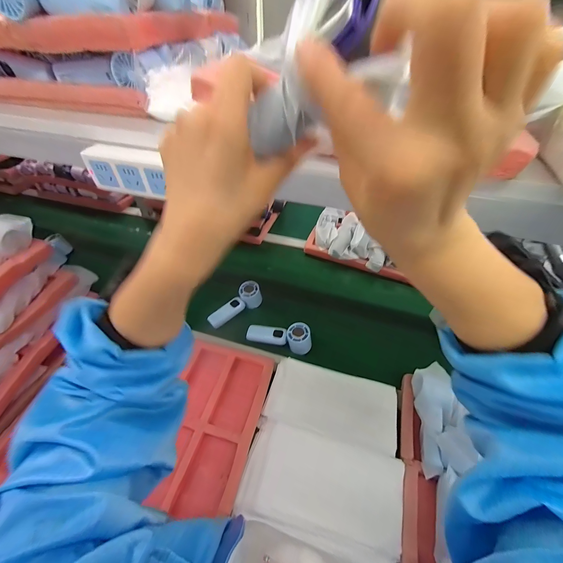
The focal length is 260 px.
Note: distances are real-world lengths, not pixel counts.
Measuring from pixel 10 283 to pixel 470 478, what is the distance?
709 millimetres

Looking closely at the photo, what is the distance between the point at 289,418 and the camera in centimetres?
54.2

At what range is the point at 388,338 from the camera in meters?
0.685

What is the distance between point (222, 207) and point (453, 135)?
5.07 inches

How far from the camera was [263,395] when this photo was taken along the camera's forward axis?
1.717 ft

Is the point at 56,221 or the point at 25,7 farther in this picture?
the point at 56,221

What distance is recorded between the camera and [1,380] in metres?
0.468

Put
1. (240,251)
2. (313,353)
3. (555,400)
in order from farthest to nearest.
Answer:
(240,251)
(313,353)
(555,400)

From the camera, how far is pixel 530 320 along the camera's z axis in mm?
167

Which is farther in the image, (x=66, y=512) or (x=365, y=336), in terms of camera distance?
(x=365, y=336)

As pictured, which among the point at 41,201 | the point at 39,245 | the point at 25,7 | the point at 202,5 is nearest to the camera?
the point at 25,7

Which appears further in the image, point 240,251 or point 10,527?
point 240,251

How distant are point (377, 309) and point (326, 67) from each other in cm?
65.5

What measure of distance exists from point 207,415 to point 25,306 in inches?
15.92

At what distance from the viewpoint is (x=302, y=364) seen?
22.13 inches

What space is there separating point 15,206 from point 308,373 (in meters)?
1.492

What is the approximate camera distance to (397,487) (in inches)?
16.77

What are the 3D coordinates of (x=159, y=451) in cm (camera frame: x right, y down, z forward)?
(-12.2, 17.0, 26.0)

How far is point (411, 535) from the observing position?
0.385m

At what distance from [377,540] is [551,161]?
56.2cm

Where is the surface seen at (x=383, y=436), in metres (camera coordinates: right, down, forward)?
(0.185, 0.280, 0.470)

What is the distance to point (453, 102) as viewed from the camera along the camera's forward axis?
9.6 cm

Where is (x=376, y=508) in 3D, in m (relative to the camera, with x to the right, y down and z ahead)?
(0.160, 0.380, 0.435)
